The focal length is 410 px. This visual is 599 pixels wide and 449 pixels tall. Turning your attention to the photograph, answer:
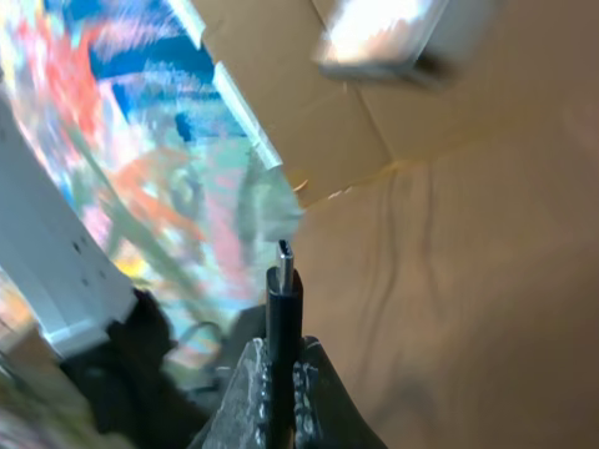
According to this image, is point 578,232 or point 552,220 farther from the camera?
point 552,220

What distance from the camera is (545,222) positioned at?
416 mm

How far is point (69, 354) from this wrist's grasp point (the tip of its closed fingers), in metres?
0.255

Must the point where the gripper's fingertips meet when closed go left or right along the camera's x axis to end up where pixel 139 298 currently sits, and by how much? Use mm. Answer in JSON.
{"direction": "left", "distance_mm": 129}

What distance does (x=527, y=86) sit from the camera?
2.120 ft

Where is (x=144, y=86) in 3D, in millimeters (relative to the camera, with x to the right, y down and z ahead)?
(-330, -293, 837)

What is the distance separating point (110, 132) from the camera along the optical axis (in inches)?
36.23

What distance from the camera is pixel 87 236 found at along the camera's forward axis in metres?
0.304

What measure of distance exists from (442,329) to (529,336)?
7.0 cm

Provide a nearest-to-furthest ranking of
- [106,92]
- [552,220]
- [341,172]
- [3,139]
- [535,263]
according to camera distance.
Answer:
[3,139] → [535,263] → [552,220] → [341,172] → [106,92]

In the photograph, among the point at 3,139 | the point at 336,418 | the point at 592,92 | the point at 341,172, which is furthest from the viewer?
the point at 341,172

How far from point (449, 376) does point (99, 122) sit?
904mm

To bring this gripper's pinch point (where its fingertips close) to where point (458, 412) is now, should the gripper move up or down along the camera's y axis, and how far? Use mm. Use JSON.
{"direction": "down", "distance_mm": 98}

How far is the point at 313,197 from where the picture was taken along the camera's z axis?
846mm

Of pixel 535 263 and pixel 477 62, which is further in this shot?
pixel 477 62

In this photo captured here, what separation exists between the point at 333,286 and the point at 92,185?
2.581 ft

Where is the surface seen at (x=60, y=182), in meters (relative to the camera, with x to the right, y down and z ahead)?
(-0.643, -0.112, 1.046)

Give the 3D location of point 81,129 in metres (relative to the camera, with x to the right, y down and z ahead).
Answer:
(-0.523, -0.229, 0.936)

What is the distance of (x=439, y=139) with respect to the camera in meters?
0.721

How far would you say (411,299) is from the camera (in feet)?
1.389

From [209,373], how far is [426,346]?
240 mm

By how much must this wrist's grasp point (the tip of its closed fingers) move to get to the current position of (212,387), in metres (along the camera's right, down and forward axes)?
(-0.087, 0.139, 0.332)

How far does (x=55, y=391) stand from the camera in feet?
0.931

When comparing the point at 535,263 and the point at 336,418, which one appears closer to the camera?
the point at 336,418

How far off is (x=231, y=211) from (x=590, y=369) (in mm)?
769

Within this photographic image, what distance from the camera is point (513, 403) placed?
0.278m

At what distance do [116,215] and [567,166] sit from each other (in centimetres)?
98.2
